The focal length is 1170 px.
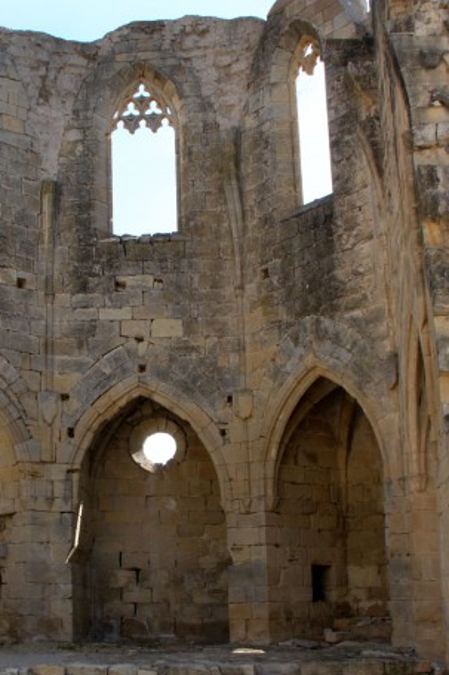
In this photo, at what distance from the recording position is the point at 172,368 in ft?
50.1

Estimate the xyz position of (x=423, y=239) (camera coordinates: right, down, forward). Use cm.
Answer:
(165, -81, 982)

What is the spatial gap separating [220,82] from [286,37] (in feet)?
3.69

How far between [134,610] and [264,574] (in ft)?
7.58

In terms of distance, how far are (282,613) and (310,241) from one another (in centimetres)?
463

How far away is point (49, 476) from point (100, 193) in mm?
3925

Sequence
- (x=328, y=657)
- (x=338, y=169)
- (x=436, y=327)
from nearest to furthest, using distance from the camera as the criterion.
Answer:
(x=436, y=327) → (x=328, y=657) → (x=338, y=169)

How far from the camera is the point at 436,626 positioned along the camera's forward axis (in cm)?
1215

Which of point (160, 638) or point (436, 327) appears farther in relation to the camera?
point (160, 638)

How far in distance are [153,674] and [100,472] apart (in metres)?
5.71

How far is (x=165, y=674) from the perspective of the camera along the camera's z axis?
10.6m

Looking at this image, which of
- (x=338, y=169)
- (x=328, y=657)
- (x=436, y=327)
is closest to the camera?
(x=436, y=327)

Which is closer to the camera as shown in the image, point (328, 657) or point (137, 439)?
point (328, 657)

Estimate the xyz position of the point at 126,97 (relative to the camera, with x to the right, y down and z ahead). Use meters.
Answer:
(-1.38, -3.38, 16.49)

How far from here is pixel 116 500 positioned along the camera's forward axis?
52.0 ft

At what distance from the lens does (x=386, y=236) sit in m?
13.4

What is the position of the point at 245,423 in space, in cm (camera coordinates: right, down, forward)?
(26, 110, 1493)

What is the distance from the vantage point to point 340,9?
14853 millimetres

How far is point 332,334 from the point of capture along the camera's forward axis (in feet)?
46.4

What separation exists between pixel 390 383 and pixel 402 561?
6.60 feet

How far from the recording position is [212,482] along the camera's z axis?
1605 cm

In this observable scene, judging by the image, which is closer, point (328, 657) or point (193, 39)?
point (328, 657)

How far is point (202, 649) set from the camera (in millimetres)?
14062
